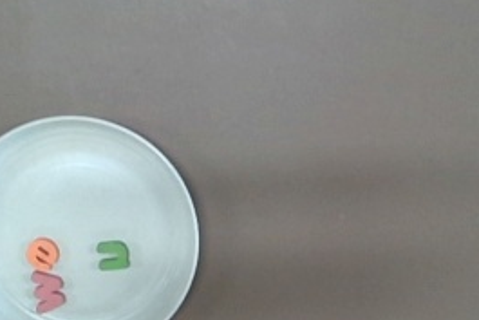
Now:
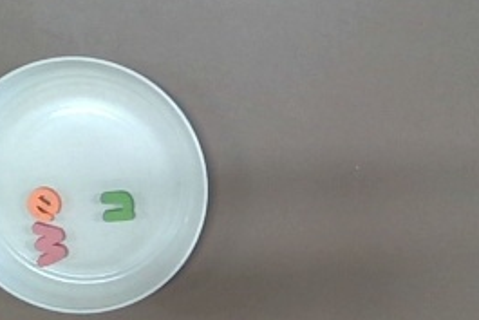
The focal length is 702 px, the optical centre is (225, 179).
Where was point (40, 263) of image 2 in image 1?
[39, 310]
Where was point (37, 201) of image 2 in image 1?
[35, 251]
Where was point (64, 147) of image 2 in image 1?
[61, 199]
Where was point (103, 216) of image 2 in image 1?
[100, 264]
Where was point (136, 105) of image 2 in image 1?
[130, 160]
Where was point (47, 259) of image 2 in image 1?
[46, 306]
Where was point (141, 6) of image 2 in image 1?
[135, 66]
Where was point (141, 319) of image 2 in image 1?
out of view
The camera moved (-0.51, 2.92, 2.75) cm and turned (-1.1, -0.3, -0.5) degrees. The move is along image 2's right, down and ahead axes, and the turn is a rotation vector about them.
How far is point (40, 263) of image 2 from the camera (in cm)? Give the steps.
Same point in image 1: (39, 310)
Lens distortion: small
Without the rotation = (39, 310) rotated by (1.1, 0.3, 0.5) degrees = (42, 294)
Shift in y = 294 − 263 = 31 px
Pixels from centre = 294 − 179 = 115 px
Depth = (focal length × move down − pixels from centre × move ahead) ÷ shift = (702 × 2.92 − 115 × 2.75) ÷ 31 = (2049.84 − 316.25) ÷ 31 = 1733.59 ÷ 31 = 55.9 cm
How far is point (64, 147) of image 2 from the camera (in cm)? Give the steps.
Same point in image 1: (61, 199)
Lens distortion: small
Without the rotation = (61, 199) rotated by (1.1, 0.3, 0.5) degrees = (65, 184)
Shift in y = 184 − 147 = 37 px
Pixels from centre = 184 − 179 = 5 px
Depth = (focal length × move down − pixels from centre × move ahead) ÷ shift = (702 × 2.92 − 5 × 2.75) ÷ 37 = (2049.84 − 13.75) ÷ 37 = 2036.09 ÷ 37 = 55.0 cm
